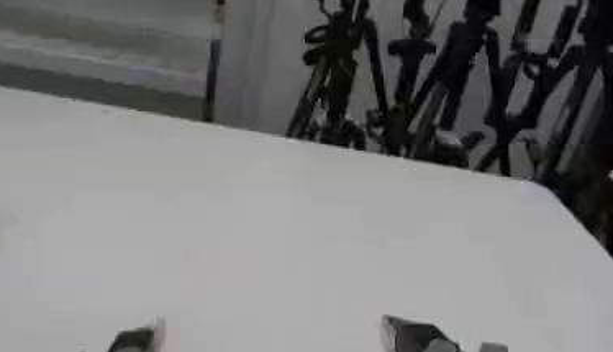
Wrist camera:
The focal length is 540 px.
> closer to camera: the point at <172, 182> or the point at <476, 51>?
point at <172, 182>
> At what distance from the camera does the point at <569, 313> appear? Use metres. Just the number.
0.412
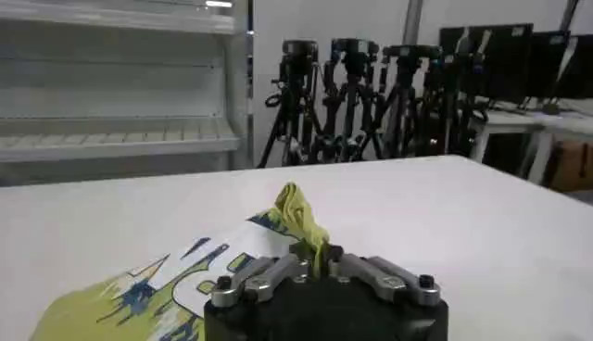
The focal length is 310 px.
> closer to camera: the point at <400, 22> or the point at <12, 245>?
point at <12, 245>
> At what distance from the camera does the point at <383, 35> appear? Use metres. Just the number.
1.702
